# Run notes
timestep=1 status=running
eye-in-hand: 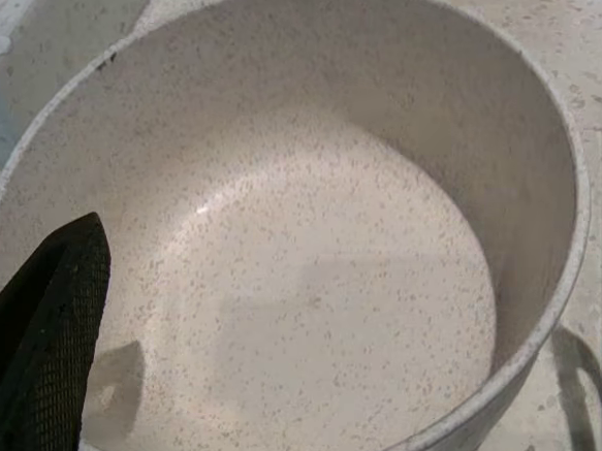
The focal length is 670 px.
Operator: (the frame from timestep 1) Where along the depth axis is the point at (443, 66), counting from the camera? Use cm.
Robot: 16.2
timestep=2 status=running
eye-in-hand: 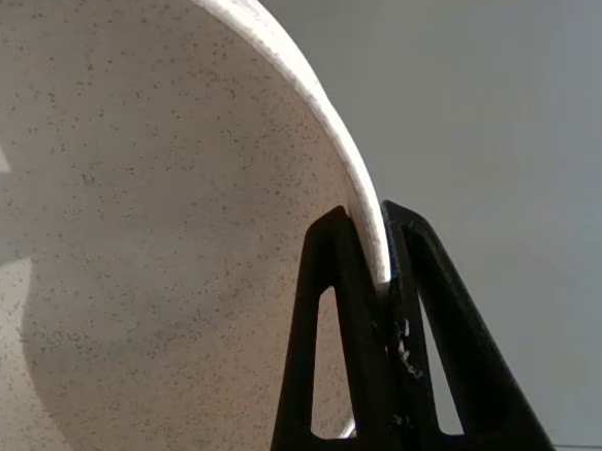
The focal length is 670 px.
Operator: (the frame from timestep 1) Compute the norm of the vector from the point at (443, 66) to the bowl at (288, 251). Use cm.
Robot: 6.2
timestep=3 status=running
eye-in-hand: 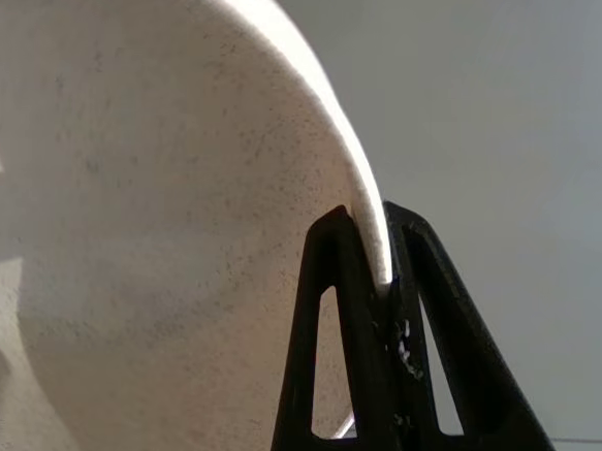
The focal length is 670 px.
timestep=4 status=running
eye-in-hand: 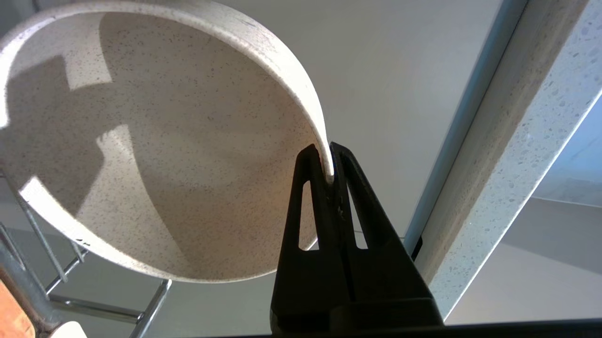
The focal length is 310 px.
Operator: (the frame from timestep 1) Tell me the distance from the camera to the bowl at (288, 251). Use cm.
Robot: 18.2
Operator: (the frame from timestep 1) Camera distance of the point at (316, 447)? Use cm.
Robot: 14.8
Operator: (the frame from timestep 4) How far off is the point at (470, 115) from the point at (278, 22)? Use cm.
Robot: 16.5
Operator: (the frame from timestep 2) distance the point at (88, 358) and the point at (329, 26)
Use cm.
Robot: 12.9
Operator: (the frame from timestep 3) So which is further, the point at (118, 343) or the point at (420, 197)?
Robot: point at (420, 197)
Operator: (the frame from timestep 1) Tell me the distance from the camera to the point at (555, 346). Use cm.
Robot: 15.6
